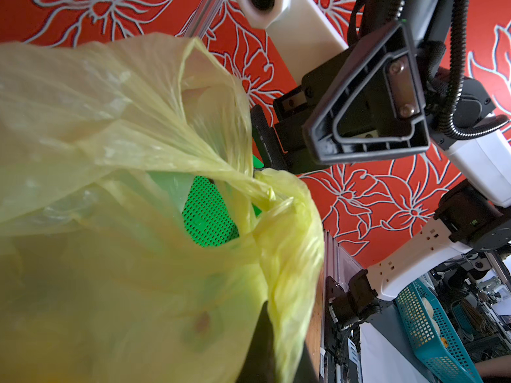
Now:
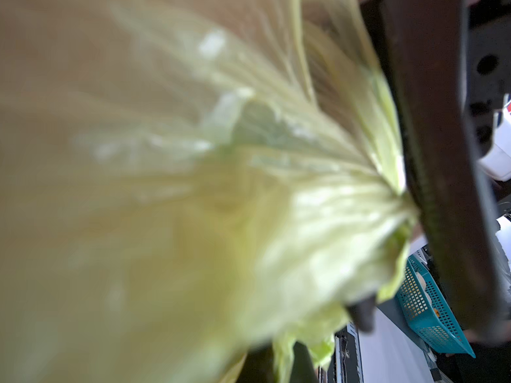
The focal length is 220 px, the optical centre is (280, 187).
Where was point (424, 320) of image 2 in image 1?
[431, 350]
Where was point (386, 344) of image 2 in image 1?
[390, 373]
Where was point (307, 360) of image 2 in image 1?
on the gripper
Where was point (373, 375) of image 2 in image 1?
out of view
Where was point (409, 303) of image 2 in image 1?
[415, 330]
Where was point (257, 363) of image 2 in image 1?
on the gripper
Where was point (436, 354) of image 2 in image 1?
out of view
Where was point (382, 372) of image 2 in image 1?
out of view
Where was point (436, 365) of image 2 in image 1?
out of view
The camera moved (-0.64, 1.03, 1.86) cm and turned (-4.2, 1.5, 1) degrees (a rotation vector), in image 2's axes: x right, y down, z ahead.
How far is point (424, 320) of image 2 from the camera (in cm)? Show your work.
In image 1: (431, 350)
Lens distortion: small, but non-square pixels can throw off triangulation
Estimated depth ≈ 69.3 cm
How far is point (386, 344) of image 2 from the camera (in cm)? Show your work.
In image 1: (390, 373)
Lens distortion: small, but non-square pixels can throw off triangulation
Estimated depth ≈ 59.4 cm
